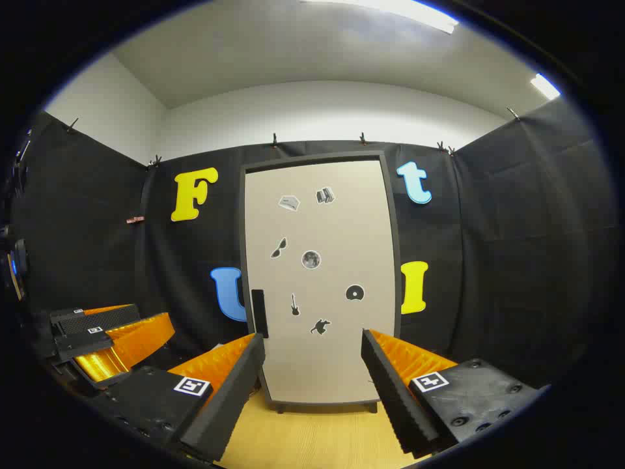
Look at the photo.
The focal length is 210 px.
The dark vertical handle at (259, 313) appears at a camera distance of 48.0 centimetres.
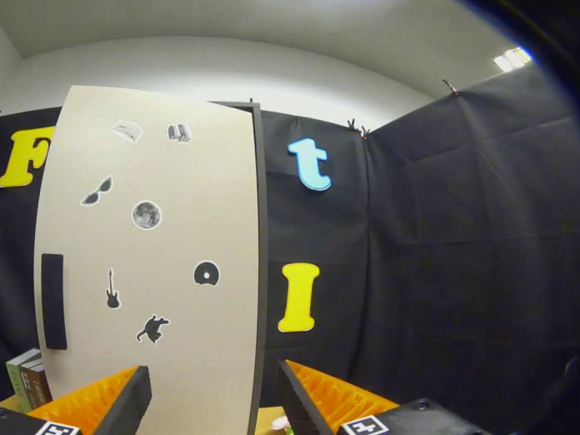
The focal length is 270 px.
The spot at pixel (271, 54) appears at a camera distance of 134.6 centimetres.
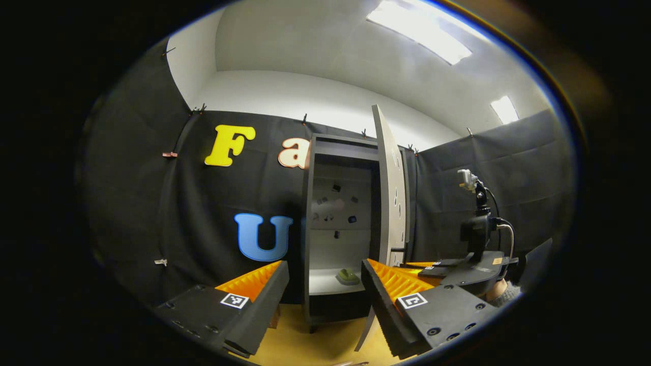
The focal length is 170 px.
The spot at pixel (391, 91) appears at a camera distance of 186.4 centimetres.
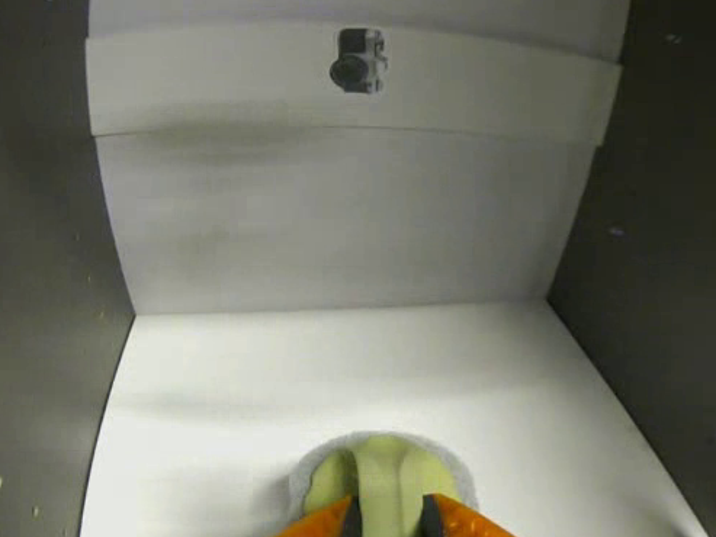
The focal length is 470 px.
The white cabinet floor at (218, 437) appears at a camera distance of 25.3 centimetres.
